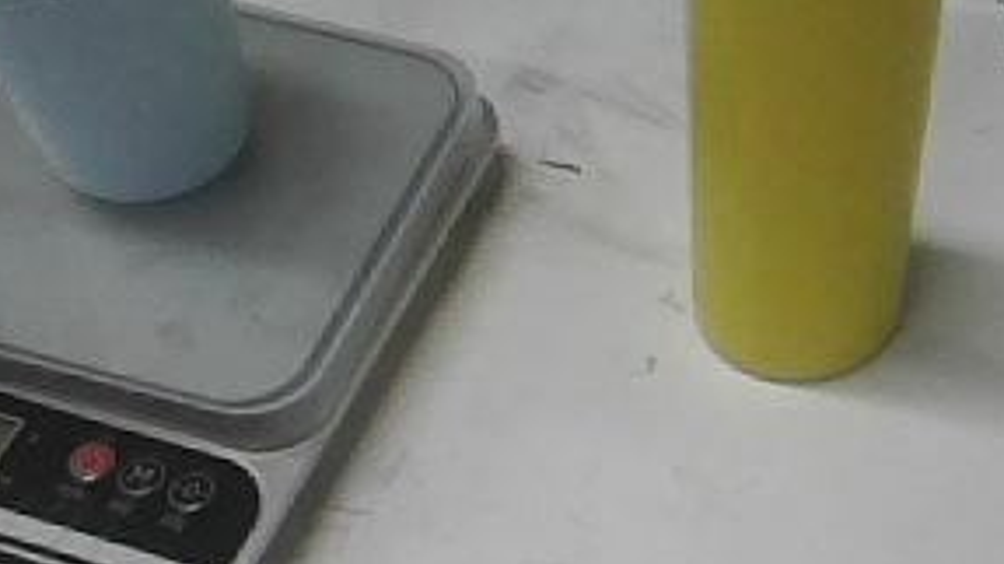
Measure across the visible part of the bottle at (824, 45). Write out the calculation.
Actual size ≈ 5.8 cm
Endpoints: (690, 45), (935, 45)
Apparent size = 935 - 690 = 245 px
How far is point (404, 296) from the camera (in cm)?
48.7
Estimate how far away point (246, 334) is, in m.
0.457
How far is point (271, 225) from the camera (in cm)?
47.8
